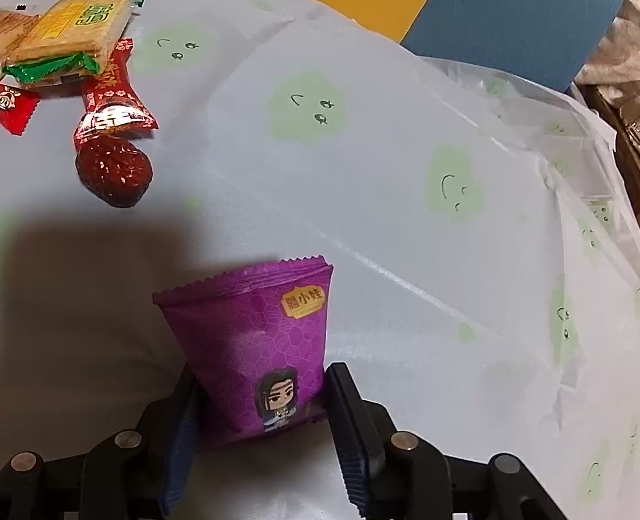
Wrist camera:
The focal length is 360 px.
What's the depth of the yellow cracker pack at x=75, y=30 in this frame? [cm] 11.6 cm
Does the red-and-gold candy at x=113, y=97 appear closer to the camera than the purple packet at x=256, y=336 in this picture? no
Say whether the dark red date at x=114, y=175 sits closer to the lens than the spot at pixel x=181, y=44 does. yes
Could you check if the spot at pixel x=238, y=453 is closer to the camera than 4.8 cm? no
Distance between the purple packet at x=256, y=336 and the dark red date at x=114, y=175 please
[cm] 8.0 cm
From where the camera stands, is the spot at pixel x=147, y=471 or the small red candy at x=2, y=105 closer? the spot at pixel x=147, y=471
